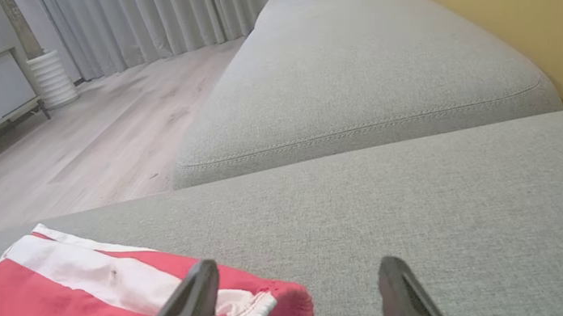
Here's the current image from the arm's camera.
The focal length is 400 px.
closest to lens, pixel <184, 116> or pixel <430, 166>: pixel <430, 166>
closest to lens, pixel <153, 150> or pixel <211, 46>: pixel <153, 150>
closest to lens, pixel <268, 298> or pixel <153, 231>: pixel <268, 298>
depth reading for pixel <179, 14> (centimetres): 367
